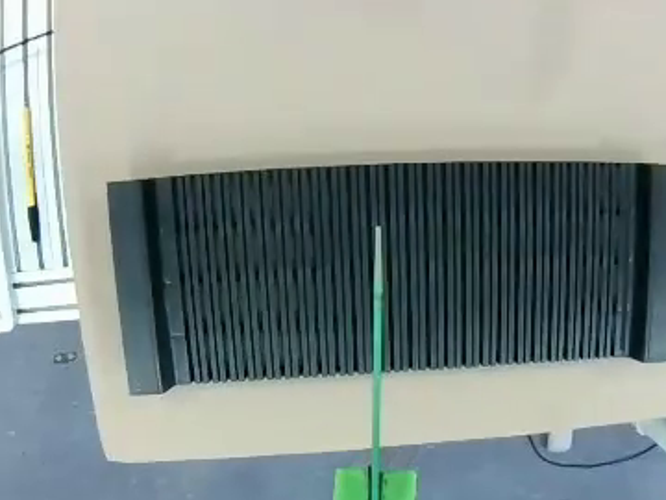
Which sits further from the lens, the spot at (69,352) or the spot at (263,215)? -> the spot at (69,352)
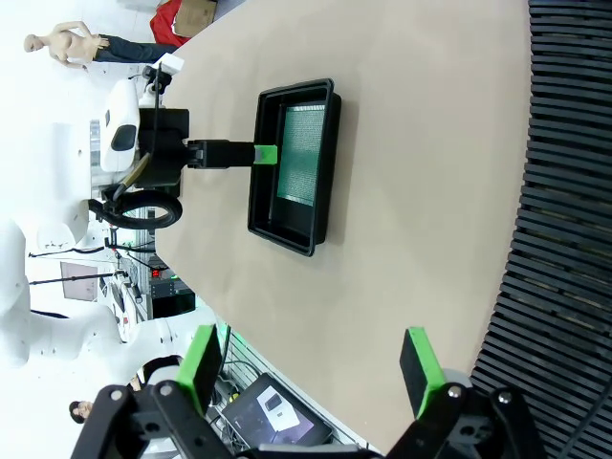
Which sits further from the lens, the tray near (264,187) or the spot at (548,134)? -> the tray near (264,187)
